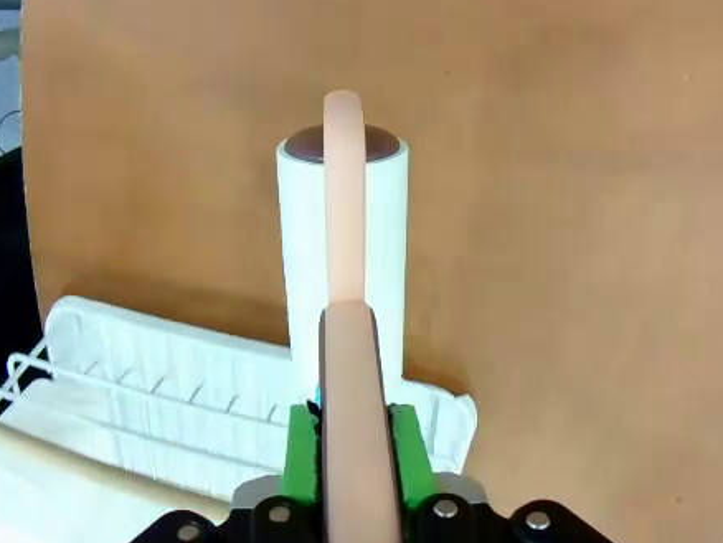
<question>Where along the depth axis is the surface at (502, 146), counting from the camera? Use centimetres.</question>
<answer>31.0</answer>
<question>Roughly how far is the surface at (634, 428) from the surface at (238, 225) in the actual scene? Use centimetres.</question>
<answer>30.4</answer>
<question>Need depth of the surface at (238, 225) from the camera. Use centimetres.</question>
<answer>36.5</answer>
